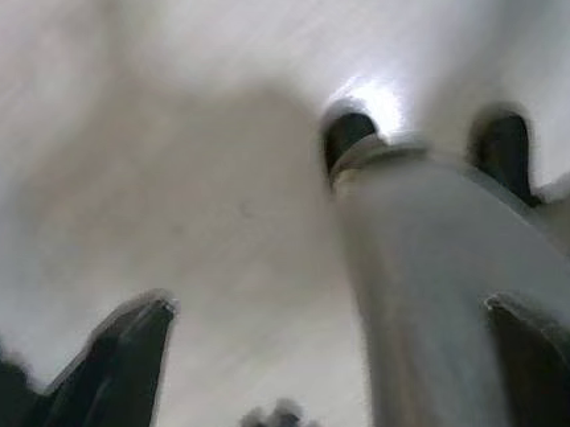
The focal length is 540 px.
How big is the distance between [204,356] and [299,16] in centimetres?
40.3

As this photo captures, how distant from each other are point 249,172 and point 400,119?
0.174 meters

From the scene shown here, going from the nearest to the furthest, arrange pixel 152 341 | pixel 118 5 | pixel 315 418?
pixel 152 341
pixel 118 5
pixel 315 418

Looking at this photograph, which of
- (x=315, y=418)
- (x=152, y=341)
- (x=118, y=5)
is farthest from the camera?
(x=315, y=418)

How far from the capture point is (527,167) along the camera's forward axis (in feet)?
1.754

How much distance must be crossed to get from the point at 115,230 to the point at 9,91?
18.4 centimetres

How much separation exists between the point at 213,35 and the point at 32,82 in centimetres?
20.0

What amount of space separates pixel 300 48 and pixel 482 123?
21.0 cm

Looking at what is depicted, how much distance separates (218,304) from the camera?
2.081 feet

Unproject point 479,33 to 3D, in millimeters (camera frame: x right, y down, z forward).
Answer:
(200, -185, 552)

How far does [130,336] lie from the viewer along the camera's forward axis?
8.8cm

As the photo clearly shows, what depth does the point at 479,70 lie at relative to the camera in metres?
0.565

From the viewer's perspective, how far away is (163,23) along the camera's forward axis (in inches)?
21.87

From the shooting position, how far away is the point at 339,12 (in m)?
0.551

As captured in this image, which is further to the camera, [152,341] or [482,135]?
[482,135]

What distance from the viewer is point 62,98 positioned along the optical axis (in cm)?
57.7

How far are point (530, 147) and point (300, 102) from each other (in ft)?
0.846

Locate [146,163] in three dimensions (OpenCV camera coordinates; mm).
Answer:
(-153, -55, 595)

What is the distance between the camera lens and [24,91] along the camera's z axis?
576mm

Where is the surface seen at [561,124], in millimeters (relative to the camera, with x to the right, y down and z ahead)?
(301, -96, 579)

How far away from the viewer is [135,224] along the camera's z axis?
2.007 ft

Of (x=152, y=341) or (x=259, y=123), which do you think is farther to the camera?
(x=259, y=123)
